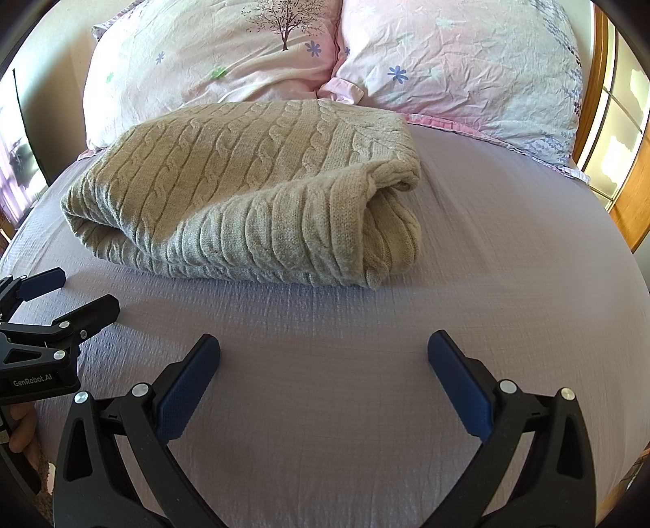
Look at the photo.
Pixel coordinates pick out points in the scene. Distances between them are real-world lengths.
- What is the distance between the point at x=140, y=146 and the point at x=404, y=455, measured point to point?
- About 23.9 cm
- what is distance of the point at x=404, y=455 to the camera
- About 8.8 cm
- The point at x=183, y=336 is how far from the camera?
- About 12.4 cm
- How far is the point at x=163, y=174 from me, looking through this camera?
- About 12.1 cm
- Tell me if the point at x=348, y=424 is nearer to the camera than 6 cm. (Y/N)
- N
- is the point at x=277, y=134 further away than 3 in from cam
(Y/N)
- Y
